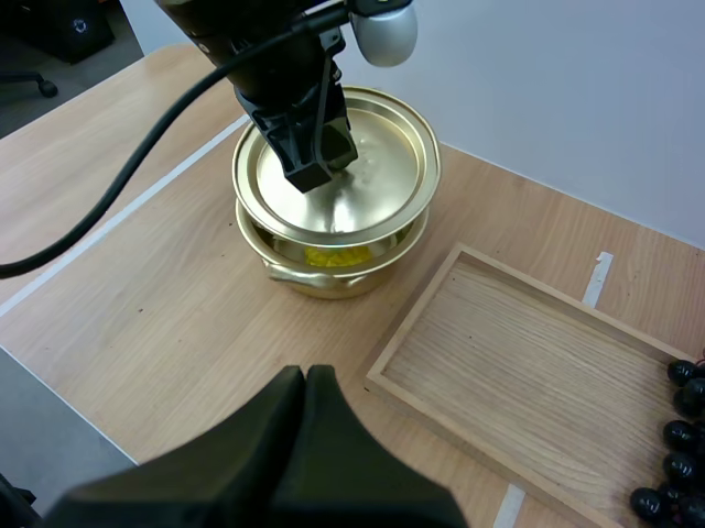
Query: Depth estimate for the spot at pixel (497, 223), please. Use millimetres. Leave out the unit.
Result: 447
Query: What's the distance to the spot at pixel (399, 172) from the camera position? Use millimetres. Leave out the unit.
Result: 340
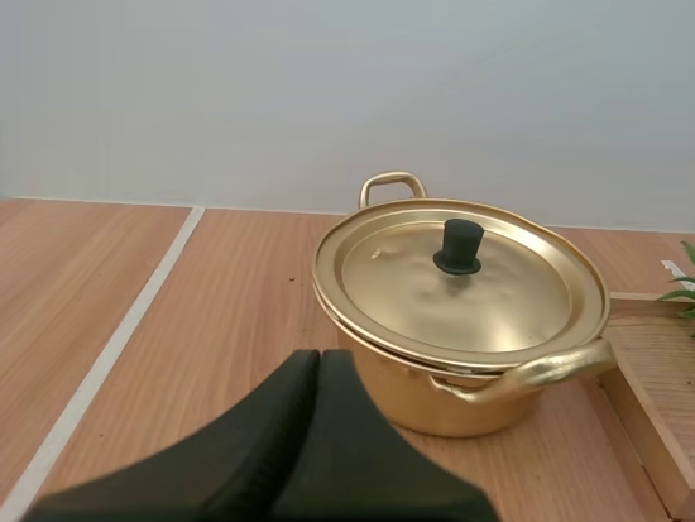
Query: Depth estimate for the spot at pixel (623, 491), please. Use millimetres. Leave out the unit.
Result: 247
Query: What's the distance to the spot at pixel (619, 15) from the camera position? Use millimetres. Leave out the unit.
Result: 382
